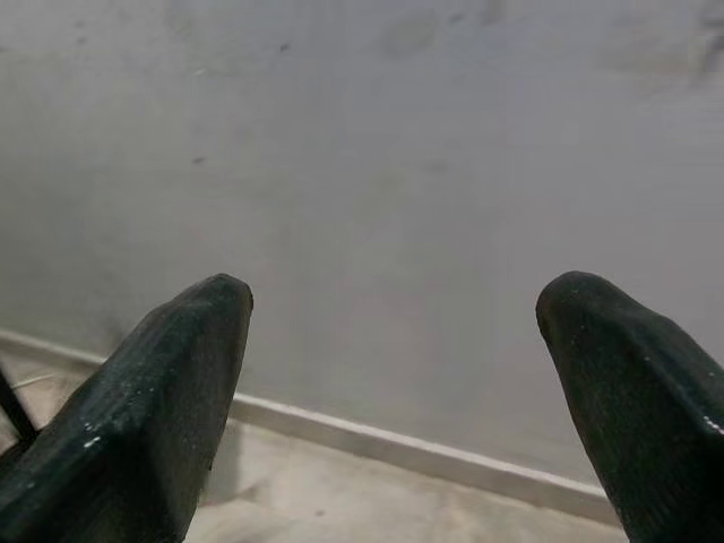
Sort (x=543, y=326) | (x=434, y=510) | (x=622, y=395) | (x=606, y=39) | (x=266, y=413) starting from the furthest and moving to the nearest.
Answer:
(x=266, y=413) > (x=434, y=510) > (x=606, y=39) > (x=543, y=326) > (x=622, y=395)

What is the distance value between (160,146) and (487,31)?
0.58 meters

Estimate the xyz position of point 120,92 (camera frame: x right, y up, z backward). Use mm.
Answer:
(-419, 298, -796)

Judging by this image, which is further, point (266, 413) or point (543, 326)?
point (266, 413)

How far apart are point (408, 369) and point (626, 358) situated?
0.77m

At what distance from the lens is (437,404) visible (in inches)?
33.27

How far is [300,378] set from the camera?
36.99 inches

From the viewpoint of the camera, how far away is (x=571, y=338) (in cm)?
8.8

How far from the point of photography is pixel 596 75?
19.85 inches

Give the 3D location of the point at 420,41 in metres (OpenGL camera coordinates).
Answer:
(0.070, 0.268, -0.551)

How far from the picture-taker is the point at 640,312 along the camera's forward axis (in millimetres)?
76

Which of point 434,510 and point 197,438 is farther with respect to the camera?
point 434,510

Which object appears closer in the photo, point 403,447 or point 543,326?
point 543,326

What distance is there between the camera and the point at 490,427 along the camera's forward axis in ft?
2.72

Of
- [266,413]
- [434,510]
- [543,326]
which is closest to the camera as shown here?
[543,326]

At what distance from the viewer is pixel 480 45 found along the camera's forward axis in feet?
1.74

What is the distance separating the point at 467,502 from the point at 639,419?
95.1 cm

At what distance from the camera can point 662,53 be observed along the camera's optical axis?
1.554 ft

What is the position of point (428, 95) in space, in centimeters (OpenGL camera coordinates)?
(8.4, 21.2, -57.9)

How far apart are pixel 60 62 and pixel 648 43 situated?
905mm

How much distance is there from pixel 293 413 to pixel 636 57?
0.87 m

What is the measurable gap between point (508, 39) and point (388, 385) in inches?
23.71

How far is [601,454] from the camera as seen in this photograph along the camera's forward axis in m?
0.08
